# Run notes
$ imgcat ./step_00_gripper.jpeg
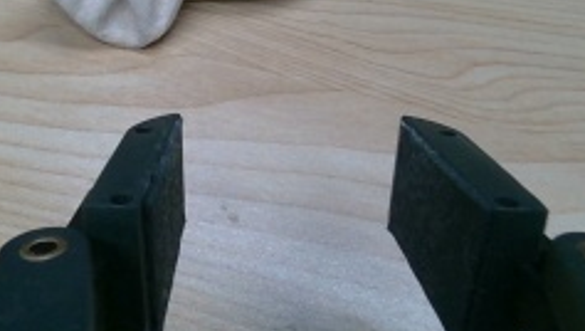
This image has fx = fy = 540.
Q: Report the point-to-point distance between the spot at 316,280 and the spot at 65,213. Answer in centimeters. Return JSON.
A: {"estimate_cm": 7.2}
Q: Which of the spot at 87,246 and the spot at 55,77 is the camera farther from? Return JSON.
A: {"estimate": "spot at 55,77"}
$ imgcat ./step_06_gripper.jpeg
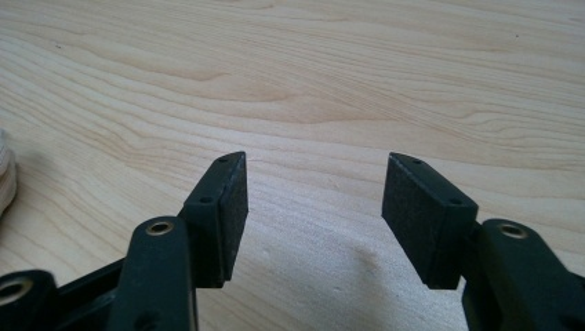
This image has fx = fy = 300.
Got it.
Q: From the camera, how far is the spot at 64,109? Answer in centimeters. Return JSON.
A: {"estimate_cm": 18.1}
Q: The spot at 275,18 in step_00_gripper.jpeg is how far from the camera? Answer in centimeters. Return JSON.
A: {"estimate_cm": 19.4}
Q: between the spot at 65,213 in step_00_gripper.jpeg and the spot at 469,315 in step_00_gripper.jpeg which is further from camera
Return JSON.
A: {"estimate": "spot at 65,213 in step_00_gripper.jpeg"}
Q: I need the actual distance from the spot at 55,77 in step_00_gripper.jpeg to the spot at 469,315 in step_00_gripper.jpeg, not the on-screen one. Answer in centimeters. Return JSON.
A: {"estimate_cm": 15.3}
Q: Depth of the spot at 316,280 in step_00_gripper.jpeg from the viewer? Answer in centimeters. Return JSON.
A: {"estimate_cm": 13.7}
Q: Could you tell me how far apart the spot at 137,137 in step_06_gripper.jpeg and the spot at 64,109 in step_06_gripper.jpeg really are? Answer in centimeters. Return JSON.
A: {"estimate_cm": 5.9}
